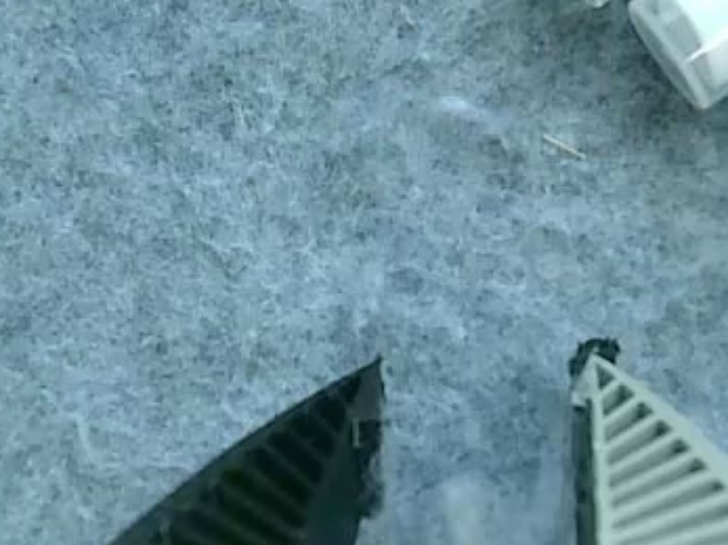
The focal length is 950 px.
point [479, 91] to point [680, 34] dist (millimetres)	30
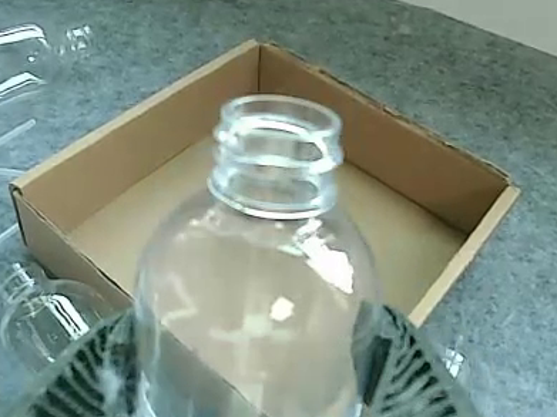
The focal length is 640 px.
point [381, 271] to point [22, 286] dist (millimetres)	153
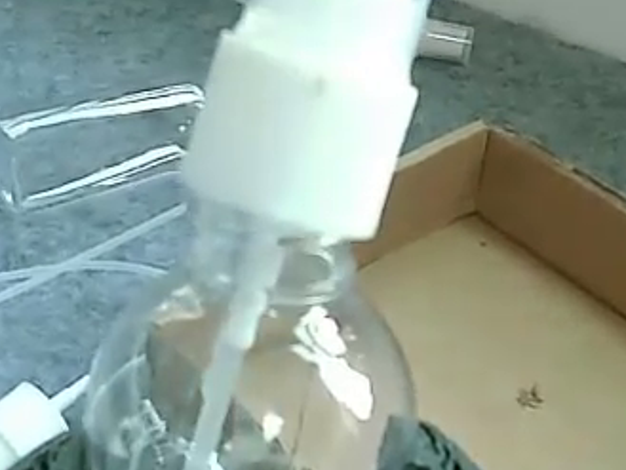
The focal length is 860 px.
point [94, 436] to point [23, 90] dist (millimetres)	318
